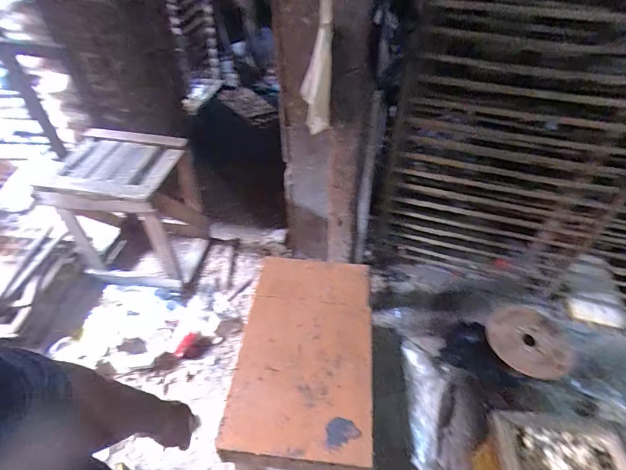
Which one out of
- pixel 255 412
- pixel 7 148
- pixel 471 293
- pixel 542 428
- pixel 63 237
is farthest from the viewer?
pixel 7 148

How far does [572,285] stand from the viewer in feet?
5.21

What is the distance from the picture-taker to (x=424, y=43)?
3.778 feet

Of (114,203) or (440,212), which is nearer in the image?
(114,203)

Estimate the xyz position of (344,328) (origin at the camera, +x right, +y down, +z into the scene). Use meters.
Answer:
(0.095, 0.286, 1.120)

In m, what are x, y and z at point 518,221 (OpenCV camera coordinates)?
(0.885, -0.056, 1.582)

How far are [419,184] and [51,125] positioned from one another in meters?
1.78

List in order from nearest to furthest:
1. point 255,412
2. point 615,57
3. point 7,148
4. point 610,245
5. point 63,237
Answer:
point 255,412
point 615,57
point 610,245
point 63,237
point 7,148

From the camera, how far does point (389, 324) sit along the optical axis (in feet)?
5.26

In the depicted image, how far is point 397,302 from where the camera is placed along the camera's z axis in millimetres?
1709

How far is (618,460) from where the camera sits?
3.446ft

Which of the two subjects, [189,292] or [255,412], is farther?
[189,292]

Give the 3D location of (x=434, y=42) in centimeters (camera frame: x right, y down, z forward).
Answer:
(38.3, -60.9, 116.0)

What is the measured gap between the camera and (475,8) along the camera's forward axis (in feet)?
3.63

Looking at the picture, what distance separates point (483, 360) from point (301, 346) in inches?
29.67

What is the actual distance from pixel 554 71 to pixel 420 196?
25.13 inches

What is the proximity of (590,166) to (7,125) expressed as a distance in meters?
2.67

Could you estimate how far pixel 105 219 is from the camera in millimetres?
1784

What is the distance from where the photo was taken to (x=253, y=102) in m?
2.25

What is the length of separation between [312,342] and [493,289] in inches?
41.71

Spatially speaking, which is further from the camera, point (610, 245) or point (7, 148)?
point (7, 148)

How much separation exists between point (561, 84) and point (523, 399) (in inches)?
44.40

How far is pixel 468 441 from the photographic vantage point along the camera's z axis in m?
1.28
